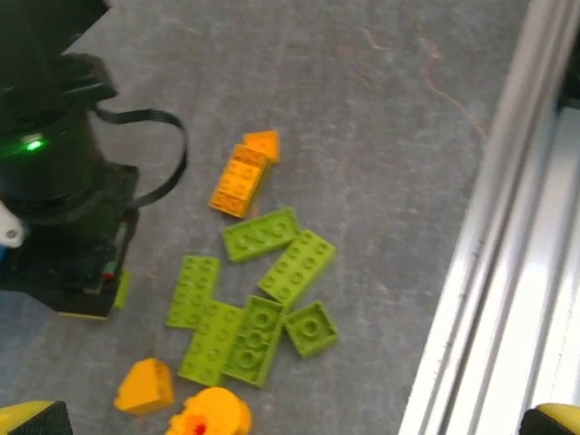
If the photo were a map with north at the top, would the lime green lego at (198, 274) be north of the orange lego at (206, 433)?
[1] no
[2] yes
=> 2
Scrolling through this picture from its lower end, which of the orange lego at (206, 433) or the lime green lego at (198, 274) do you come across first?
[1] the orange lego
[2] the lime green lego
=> 1
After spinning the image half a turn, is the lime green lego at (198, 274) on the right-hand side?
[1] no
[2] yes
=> 2
